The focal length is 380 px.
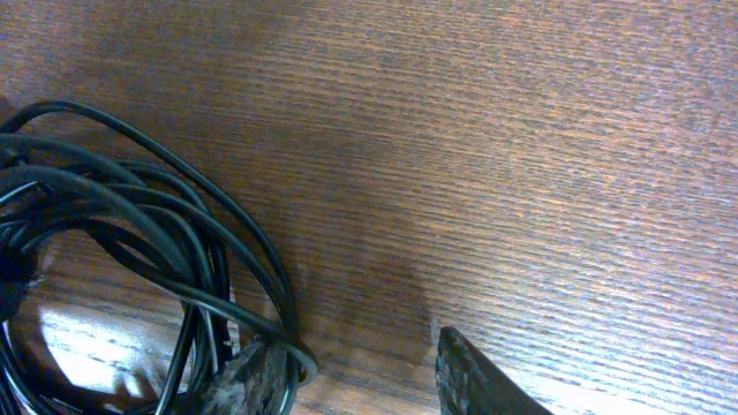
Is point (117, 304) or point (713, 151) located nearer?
point (713, 151)

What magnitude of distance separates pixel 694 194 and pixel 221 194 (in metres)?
0.131

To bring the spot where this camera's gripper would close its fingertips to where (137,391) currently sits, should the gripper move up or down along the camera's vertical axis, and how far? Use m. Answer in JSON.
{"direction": "down", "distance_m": 0.023}

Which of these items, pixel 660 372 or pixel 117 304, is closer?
pixel 660 372

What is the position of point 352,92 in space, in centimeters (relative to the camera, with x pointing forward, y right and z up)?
(11.3, -0.4, 3.4)

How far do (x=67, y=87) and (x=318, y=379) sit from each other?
0.128m

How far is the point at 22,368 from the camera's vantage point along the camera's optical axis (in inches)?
4.81

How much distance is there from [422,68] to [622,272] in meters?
0.079

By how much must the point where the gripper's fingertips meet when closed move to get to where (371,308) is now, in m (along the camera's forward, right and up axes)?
(0.013, 0.002, 0.005)

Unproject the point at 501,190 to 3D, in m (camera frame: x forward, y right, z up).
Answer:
(0.105, 0.038, 0.004)

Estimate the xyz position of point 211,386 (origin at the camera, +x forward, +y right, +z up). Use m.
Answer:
(0.062, -0.026, -0.030)

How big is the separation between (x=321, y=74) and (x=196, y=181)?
0.050 meters

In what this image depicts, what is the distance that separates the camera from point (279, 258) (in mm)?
110

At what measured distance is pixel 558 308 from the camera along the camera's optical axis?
101mm

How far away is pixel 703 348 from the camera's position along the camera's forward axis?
0.096 m

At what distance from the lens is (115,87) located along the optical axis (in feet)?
0.406

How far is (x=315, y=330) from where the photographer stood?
11.0 cm

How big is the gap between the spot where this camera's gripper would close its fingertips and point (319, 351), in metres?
0.021

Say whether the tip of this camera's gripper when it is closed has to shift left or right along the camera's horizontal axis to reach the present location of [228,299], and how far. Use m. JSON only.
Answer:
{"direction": "left", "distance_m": 0.038}

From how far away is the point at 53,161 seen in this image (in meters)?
0.123

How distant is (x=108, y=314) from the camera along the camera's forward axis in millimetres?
119

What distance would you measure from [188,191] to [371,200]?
53 mm

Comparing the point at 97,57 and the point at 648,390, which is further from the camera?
the point at 97,57

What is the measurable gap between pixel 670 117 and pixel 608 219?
0.032m

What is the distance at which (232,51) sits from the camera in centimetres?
11.9
